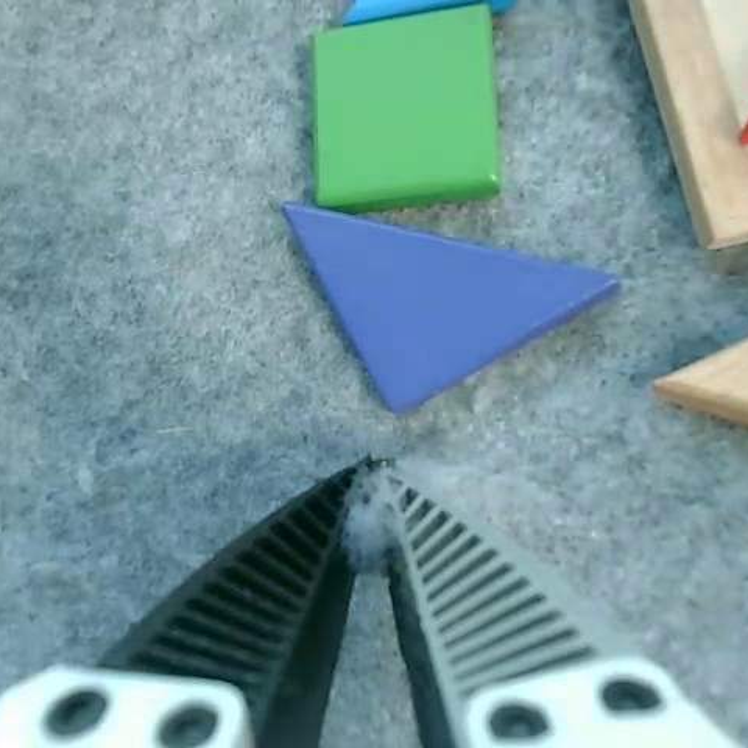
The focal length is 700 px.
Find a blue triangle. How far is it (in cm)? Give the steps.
Location: (429, 304)
Opposite edges: (415, 406), (452, 239)
Apparent size = sqrt((452 - 415)^2 + (406 - 239)^2) = 171 px
Physical size ≈ 3.1 cm
Distance = focal length * physical size / apparent size = 700 * 3.1 / 171 = 12.7 cm
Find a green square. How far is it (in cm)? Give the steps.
Location: (404, 86)
Opposite edges: (315, 112), (496, 103)
Apparent size = sqrt((496 - 315)^2 + (112 - 103)^2) = 181 px
Physical size ≈ 3.4 cm
Distance = focal length * physical size / apparent size = 700 * 3.4 / 181 = 13.1 cm
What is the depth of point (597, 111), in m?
0.132
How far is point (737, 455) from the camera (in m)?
0.123
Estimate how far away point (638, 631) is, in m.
0.123
